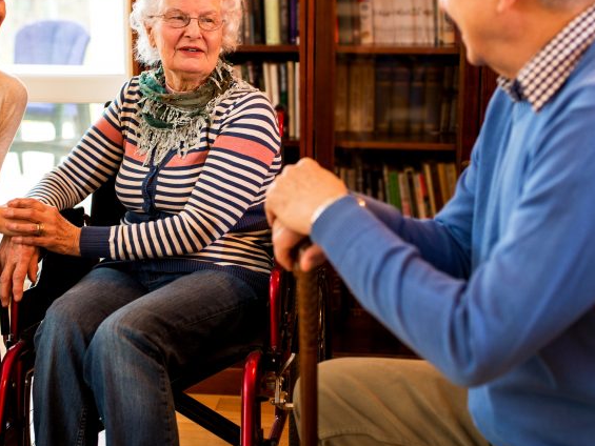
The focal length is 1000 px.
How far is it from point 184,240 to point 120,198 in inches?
9.2

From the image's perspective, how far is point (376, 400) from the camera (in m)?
1.56

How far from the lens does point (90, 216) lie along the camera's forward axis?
230 cm

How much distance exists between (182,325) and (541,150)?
0.94 metres

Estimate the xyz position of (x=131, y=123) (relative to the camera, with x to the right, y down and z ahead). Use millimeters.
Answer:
(-374, -223, 2229)

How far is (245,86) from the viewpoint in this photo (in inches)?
85.2

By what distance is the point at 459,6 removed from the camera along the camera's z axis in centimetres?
126

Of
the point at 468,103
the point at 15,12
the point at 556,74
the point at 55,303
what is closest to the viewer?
the point at 556,74

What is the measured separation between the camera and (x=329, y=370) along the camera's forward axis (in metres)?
1.61

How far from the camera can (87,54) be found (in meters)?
3.69

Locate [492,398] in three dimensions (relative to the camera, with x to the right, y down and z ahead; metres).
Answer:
(0.25, 0.22, 1.30)

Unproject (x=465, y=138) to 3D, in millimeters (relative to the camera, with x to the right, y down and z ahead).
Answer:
(505, -255, 3011)

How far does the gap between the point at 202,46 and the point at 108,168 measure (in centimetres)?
37

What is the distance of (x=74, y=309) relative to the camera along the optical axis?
1.92 meters

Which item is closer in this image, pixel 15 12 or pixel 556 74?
pixel 556 74

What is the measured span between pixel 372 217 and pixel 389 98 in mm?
1887

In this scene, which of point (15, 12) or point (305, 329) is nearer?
point (305, 329)

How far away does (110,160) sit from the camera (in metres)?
2.26

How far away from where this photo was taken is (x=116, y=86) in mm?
3664

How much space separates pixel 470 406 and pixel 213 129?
3.08 ft

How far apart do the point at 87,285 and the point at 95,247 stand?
0.26ft

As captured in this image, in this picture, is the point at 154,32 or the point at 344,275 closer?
the point at 344,275

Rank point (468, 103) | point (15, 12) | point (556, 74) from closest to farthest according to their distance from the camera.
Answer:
1. point (556, 74)
2. point (468, 103)
3. point (15, 12)
